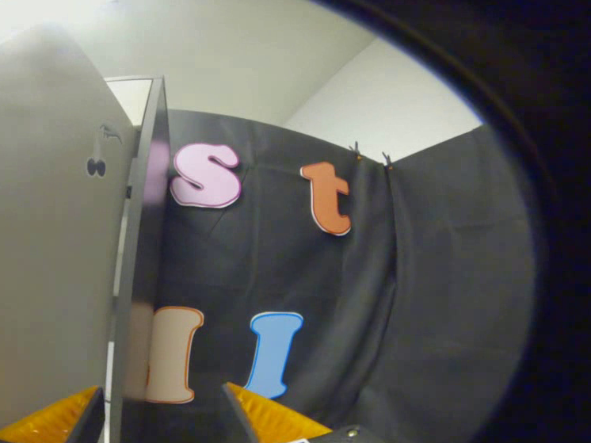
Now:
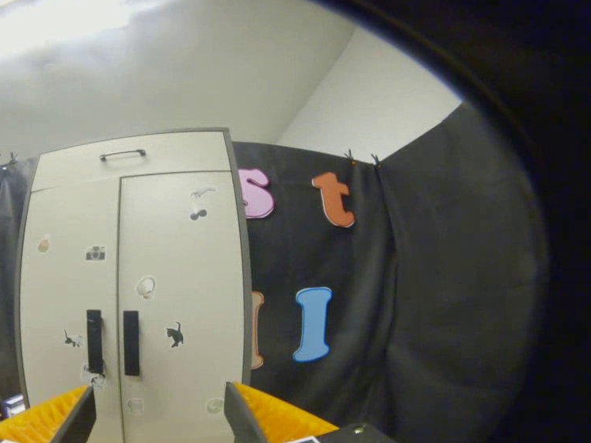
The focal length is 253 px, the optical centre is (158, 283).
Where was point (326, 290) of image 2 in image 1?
[296, 317]
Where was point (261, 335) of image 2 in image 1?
[191, 366]
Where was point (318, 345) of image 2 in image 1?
[273, 384]
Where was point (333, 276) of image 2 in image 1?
[310, 299]
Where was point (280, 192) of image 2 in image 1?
[253, 179]
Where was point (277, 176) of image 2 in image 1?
[252, 157]
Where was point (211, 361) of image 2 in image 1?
hidden
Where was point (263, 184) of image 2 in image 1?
[230, 164]
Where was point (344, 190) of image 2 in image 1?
[342, 188]
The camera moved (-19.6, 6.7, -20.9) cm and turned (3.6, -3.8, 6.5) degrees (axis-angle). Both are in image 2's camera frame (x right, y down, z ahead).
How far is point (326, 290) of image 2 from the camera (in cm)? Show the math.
In image 1: (296, 317)
Lens distortion: too large to triangulate
Depth: about 79.2 cm
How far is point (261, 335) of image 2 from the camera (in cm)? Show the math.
In image 1: (191, 366)
Lens distortion: too large to triangulate
Depth: about 82.4 cm
